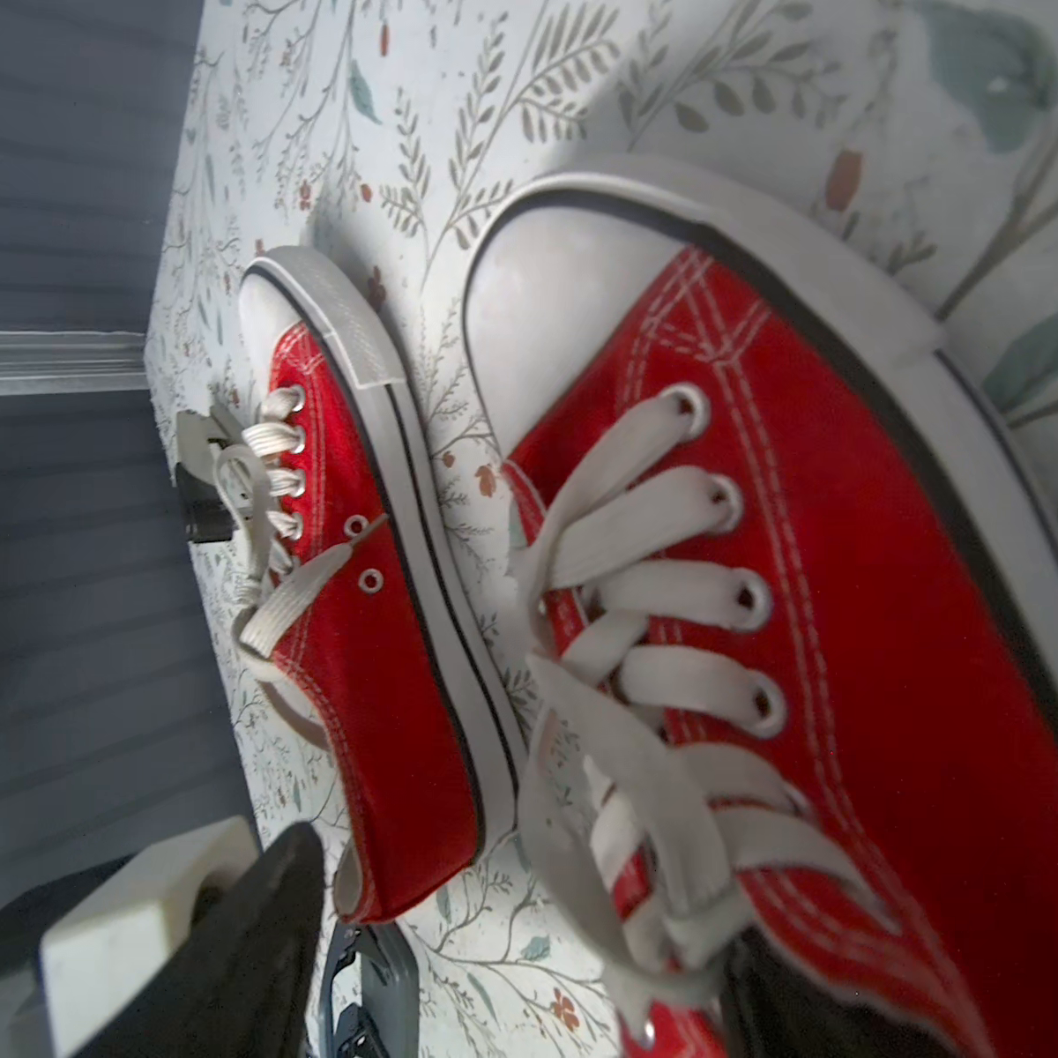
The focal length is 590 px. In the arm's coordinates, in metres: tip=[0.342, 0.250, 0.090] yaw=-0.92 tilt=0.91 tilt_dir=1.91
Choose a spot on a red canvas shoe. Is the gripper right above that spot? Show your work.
Red canvas shoe: at (837, 501)
Going straight down, the gripper lands at: (774, 697)
Offset right in the image ≈ 0.026 m
Offset up in the image ≈ 0.053 m
Image right, in the arm's axes = (cos(yaw), sin(yaw)) = (cos(-0.92), sin(-0.92)) = (0.606, -0.796)
Image up, in the arm's axes = (-sin(yaw), cos(yaw)) = (0.796, 0.606)
Move = offset right × image right + offset up × image up = 0.026 × (0.606, -0.796) + 0.053 × (0.796, 0.606) = (0.058, 0.011) m
Target = tip + move = (0.342, 0.250) + (0.058, 0.011) = (0.400, 0.261) m
Distance to move = √(0.058² + 0.011²) = 0.059 m
Lined up (within 0.02 m)? 0.059 ≥ 0.02, so no
